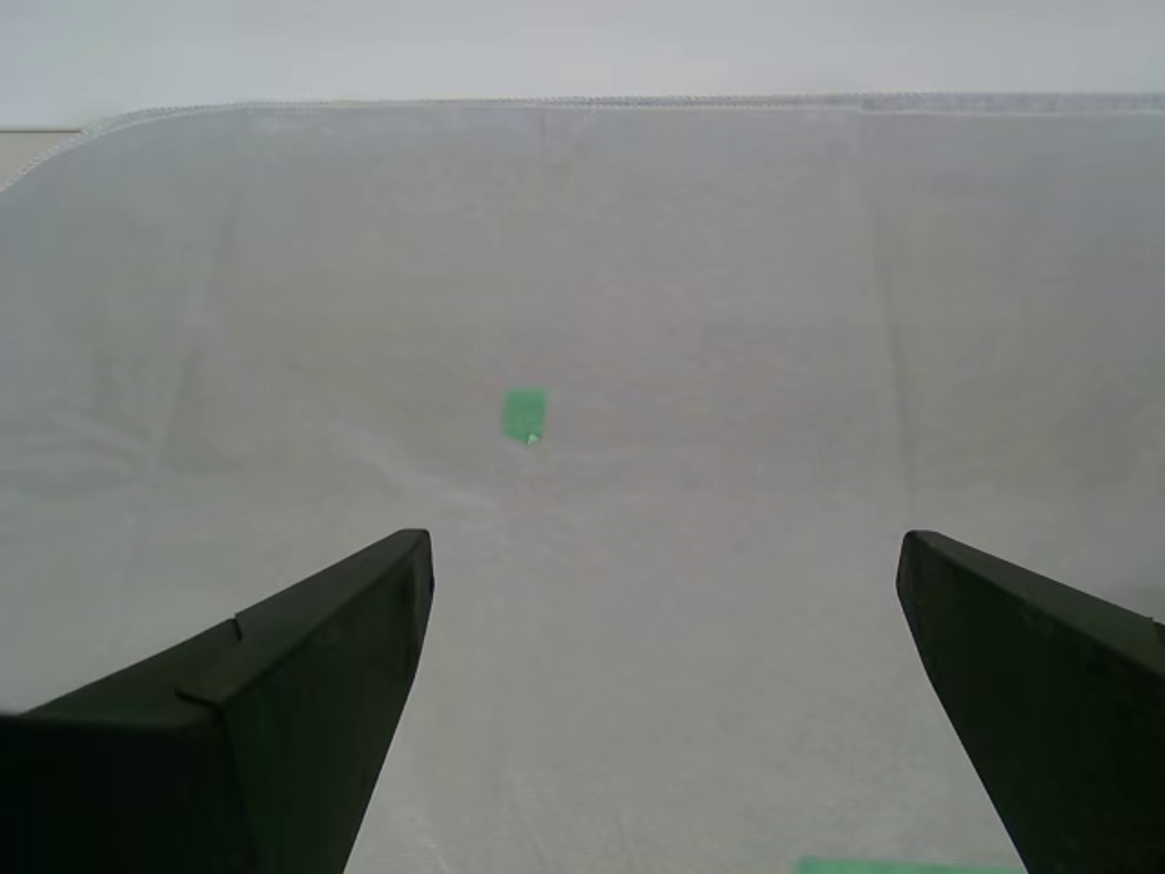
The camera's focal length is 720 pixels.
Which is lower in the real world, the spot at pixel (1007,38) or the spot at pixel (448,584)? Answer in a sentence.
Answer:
It's the spot at pixel (448,584).
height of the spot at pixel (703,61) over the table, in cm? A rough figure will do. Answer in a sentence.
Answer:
It's 2cm up.
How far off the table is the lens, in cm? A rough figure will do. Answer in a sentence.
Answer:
It's 30cm up.
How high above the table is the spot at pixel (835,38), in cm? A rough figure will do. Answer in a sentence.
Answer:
Its height is 3cm.
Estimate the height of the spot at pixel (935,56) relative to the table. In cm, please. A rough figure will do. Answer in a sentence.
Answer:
It's 2cm up.
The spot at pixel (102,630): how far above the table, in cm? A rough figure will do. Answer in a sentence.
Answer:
It's 0cm up.
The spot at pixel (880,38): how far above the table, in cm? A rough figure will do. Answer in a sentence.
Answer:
It's 3cm up.
